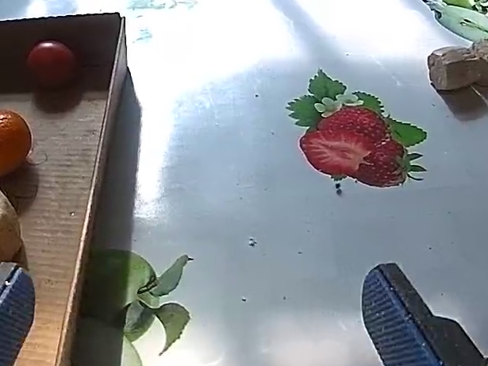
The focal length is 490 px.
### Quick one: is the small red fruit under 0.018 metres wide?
no

